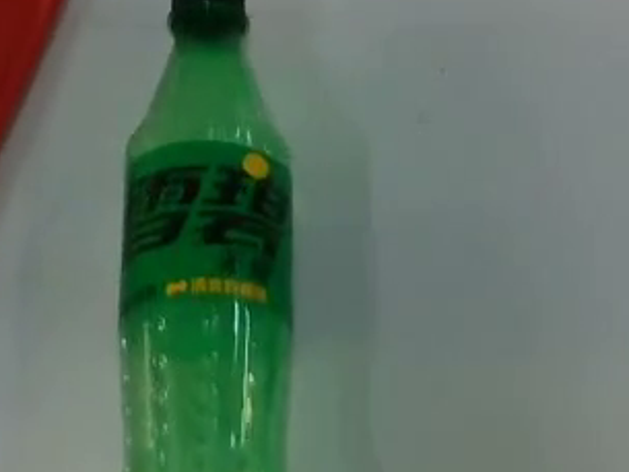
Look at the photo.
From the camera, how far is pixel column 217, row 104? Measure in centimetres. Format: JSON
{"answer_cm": 46.0}
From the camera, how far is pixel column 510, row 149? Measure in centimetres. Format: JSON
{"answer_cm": 50.7}
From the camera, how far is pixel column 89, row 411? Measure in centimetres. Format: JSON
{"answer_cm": 46.5}
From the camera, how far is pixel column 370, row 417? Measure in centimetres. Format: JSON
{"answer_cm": 46.0}
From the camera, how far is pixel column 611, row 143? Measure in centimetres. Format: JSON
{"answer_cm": 50.6}
